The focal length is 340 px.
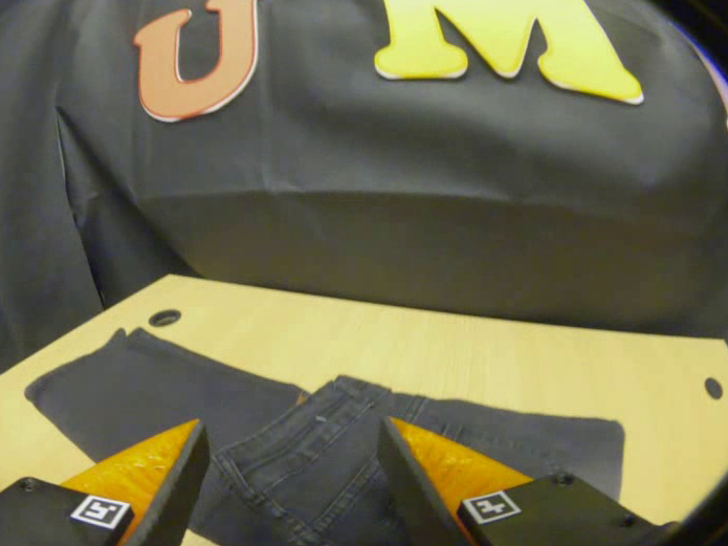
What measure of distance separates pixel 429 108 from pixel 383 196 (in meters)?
0.154

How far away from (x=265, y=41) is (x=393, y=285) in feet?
1.609

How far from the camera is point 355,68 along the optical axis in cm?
38.7

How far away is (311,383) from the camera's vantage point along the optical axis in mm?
340

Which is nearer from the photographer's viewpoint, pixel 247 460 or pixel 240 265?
pixel 247 460

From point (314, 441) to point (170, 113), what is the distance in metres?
0.607

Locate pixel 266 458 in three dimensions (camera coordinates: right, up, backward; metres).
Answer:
(-0.071, -0.171, -0.225)

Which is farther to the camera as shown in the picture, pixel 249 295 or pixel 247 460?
pixel 249 295

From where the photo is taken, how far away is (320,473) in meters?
0.217

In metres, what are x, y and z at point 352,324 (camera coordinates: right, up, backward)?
(-0.015, -0.081, -0.465)

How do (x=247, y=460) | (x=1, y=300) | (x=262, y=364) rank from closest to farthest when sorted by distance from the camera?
(x=247, y=460)
(x=262, y=364)
(x=1, y=300)

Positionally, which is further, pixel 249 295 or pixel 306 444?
pixel 249 295

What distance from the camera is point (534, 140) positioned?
1.211 ft

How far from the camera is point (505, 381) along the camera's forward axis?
0.335 meters

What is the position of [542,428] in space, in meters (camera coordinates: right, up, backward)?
(0.175, -0.154, -0.249)

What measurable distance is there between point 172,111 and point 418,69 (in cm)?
41.6

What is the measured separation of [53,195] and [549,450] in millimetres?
994

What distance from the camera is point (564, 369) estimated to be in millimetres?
343

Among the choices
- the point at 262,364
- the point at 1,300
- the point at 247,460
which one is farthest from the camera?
the point at 1,300

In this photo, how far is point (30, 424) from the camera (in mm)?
201

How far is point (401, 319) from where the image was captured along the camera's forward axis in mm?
476

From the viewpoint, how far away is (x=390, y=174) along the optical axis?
0.437 meters
